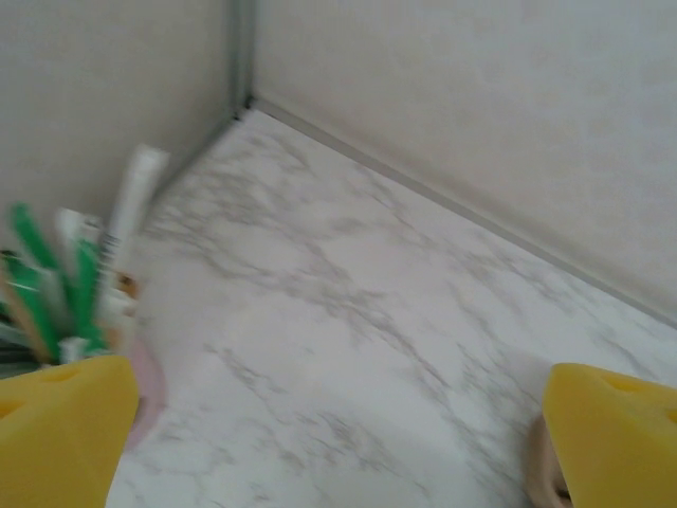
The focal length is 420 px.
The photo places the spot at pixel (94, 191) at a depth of 46.4 centimeters.
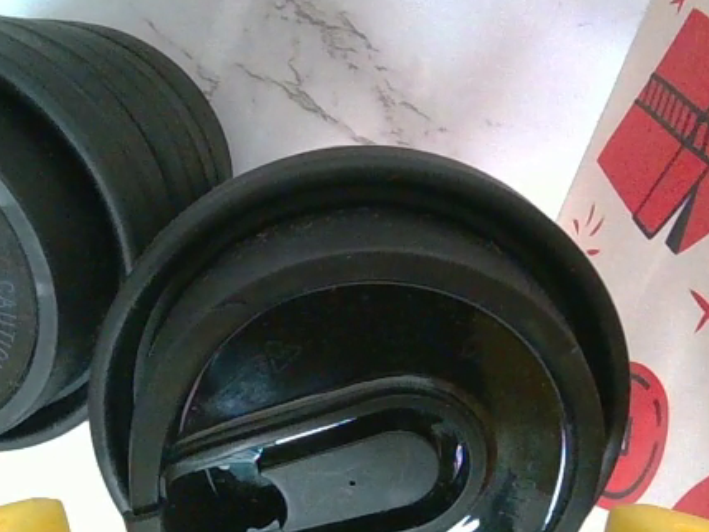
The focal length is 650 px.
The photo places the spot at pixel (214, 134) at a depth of 18.5 centimeters.
